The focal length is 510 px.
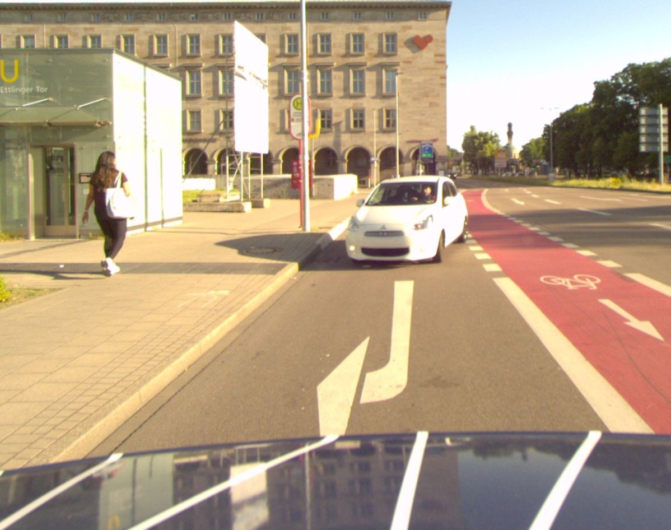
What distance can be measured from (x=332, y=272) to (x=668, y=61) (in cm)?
7608

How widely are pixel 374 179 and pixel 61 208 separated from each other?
4451cm

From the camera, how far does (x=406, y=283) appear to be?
7854mm

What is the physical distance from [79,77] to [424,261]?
354 inches

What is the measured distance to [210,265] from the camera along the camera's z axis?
9.40 meters

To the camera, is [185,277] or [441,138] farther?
[441,138]

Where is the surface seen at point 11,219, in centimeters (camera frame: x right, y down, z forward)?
(-700, -114, 1273)

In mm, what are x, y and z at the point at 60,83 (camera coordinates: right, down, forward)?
(-5936, -4048, 11962)

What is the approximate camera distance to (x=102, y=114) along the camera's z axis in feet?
39.2

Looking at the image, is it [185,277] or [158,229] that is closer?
[185,277]

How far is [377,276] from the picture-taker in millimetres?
8491

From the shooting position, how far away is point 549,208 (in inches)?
766

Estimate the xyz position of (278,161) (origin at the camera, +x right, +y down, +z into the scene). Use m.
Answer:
(-5.84, -11.45, 56.62)

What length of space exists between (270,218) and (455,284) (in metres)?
11.6

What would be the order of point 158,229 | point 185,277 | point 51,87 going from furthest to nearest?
point 158,229 → point 51,87 → point 185,277

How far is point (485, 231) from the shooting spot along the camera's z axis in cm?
1341

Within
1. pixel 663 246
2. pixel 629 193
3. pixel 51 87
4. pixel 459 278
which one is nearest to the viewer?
pixel 459 278

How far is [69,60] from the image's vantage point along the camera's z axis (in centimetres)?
1181

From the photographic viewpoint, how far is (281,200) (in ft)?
91.1

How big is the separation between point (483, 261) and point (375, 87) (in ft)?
158

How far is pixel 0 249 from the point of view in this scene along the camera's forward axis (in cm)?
1238

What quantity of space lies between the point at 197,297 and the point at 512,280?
4.39 metres

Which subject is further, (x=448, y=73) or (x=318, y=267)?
(x=448, y=73)
